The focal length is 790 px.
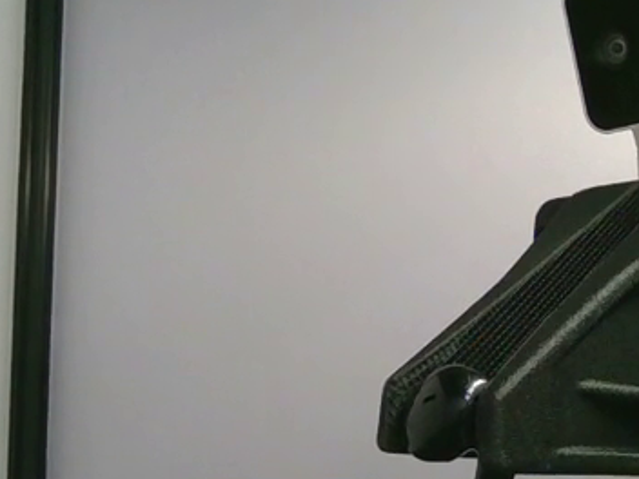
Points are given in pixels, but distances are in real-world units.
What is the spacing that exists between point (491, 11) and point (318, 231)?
0.969ft

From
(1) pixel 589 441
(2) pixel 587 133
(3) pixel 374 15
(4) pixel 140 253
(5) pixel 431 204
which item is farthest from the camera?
(4) pixel 140 253

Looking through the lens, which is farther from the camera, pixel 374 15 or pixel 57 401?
pixel 57 401

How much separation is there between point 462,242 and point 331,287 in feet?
0.487

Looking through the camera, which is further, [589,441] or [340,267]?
[340,267]

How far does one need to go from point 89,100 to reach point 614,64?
34.39 inches

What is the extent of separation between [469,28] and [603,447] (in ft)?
2.504

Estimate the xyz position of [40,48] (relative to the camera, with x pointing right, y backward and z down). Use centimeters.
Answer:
(-31.3, -99.5, -21.8)

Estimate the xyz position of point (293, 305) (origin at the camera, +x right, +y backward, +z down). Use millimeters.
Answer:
(-25, -863, 72)

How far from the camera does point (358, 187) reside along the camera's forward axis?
856 mm

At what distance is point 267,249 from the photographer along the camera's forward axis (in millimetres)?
884

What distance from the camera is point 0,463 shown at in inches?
36.14

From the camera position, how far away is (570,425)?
0.401 ft

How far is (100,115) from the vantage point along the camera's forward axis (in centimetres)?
98.7

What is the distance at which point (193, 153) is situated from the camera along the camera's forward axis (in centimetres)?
93.5

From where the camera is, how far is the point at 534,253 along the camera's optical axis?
153 millimetres

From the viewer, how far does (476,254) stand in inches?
31.34

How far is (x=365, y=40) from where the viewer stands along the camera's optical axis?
87.8 cm

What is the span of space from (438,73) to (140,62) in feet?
1.166

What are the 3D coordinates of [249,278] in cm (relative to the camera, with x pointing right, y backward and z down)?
(-7.2, -88.7, 4.4)

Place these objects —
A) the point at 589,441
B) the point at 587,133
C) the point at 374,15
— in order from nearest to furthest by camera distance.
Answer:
the point at 589,441 → the point at 587,133 → the point at 374,15

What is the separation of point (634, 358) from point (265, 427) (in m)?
0.749

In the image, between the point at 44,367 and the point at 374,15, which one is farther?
the point at 44,367
